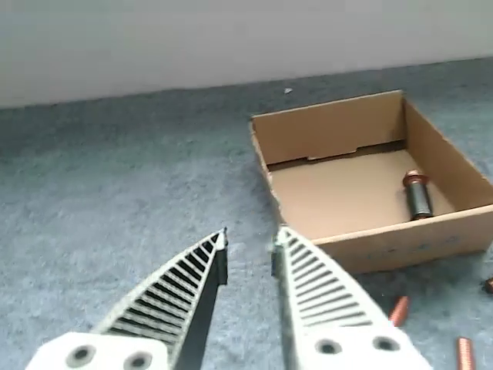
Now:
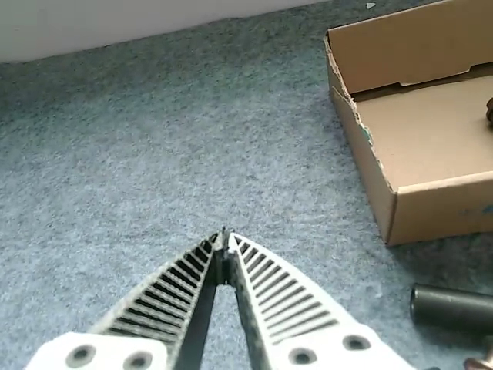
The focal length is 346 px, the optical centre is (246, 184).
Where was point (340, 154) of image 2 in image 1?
[263, 212]
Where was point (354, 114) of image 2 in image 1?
[269, 186]
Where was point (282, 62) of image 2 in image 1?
[218, 132]
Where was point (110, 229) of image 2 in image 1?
[63, 276]
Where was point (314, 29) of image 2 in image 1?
[245, 107]
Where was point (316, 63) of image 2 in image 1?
[246, 135]
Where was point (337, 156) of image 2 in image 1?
[261, 214]
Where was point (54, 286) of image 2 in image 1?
[7, 330]
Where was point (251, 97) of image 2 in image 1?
[192, 161]
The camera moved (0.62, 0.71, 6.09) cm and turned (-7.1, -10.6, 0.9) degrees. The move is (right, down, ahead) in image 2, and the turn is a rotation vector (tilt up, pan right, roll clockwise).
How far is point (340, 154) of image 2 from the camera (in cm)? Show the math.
In image 1: (263, 212)
Lens distortion: small
Corrected for the turn = (263, 212) rotated by (7.1, 10.6, -0.9) degrees = (329, 168)
Parallax in y = 168 - 154 = 14 px
Pixels from centre = 168 - 184 = -16 px
Depth = (focal length · move down - pixels from centre · move ahead) / parallax = (346 · 0.71 - (-16) · 6.09) / 14 = (245.66 - (-97.44)) / 14 = 343.1 / 14 = 24.5 cm
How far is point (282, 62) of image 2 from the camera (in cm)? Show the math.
In image 1: (218, 132)
Lens distortion: small
Corrected for the turn = (218, 132) rotated by (7.1, 10.6, -0.9) degrees = (281, 87)
Parallax in y = 87 - 62 = 25 px
Pixels from centre = 87 - 184 = -97 px
Depth = (focal length · move down - pixels from centre · move ahead) / parallax = (346 · 0.71 - (-97) · 6.09) / 25 = (245.66 - (-590.73)) / 25 = 836.39 / 25 = 33.5 cm
